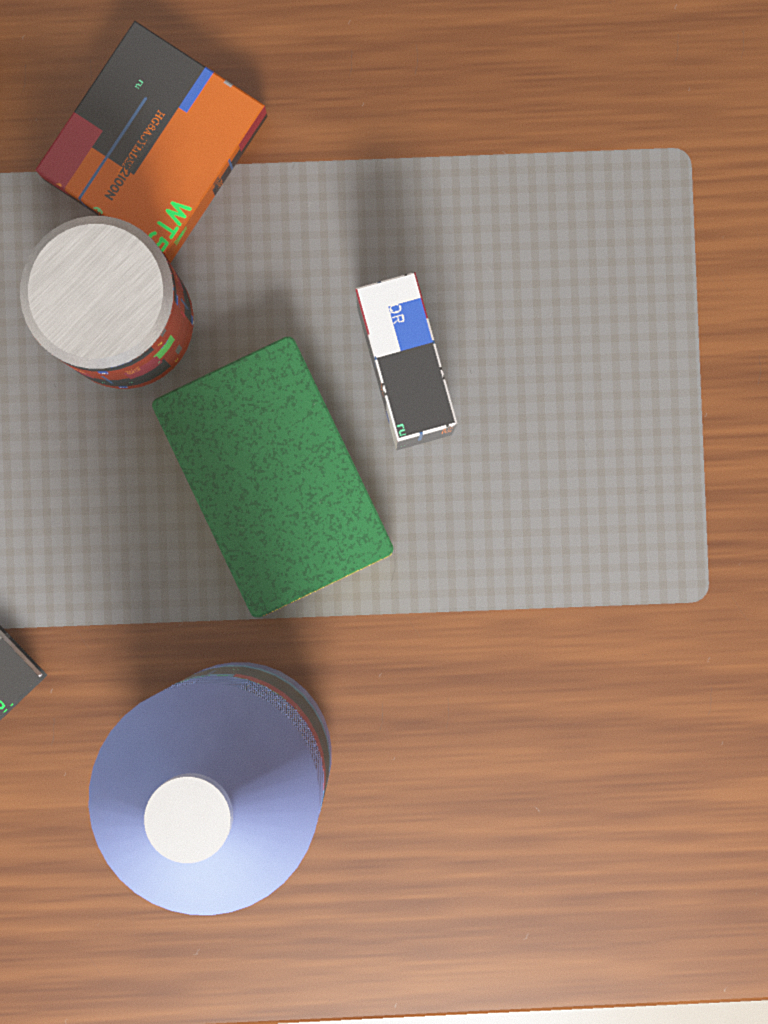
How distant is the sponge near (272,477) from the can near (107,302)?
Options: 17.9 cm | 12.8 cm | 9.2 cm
12.8 cm
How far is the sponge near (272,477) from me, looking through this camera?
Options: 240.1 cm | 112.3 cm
112.3 cm
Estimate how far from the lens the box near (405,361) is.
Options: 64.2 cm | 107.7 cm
107.7 cm
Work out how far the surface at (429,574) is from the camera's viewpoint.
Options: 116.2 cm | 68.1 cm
116.2 cm
